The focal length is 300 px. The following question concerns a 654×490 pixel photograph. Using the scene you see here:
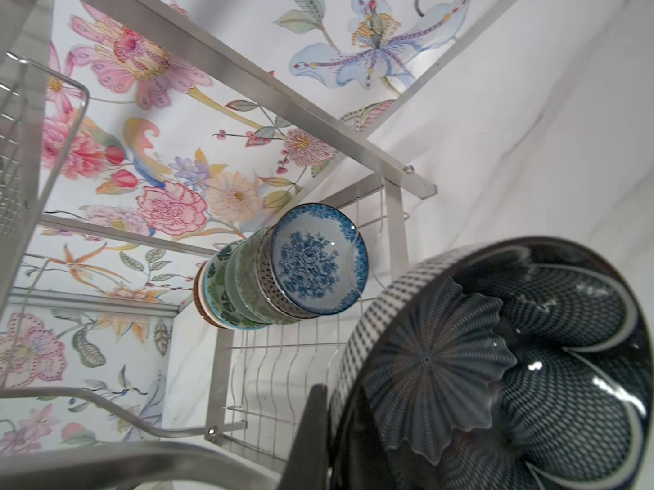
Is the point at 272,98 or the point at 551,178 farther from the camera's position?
the point at 551,178

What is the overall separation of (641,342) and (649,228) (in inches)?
6.59

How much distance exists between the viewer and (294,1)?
1.126 ft

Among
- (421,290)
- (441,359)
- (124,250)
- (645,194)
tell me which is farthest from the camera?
(124,250)

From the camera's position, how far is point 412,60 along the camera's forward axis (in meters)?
0.411

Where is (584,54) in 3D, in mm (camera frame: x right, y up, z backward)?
(228, 158, -253)

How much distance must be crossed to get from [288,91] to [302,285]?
0.640 feet

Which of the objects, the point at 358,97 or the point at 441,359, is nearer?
the point at 441,359

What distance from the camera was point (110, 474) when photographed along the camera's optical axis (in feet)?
0.346

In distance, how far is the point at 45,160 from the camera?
1.560ft

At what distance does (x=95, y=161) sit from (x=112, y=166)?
23 millimetres

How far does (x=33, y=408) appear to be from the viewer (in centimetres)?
71.1

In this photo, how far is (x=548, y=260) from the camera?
98 mm

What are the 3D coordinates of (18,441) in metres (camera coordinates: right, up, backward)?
(-0.658, -0.392, -0.678)

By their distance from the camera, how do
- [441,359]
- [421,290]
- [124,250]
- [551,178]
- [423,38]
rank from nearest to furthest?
[421,290], [441,359], [551,178], [423,38], [124,250]

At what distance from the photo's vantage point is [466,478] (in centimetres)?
12.3

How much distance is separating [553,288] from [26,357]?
103.0 cm

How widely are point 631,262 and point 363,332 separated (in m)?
0.241

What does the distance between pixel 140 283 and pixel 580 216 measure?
929mm

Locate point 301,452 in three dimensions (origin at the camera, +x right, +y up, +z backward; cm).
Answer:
(-0.6, -4.3, -6.9)

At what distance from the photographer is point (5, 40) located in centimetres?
12.6

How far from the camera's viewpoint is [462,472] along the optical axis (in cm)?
12.5

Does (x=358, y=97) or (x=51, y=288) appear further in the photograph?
(x=51, y=288)
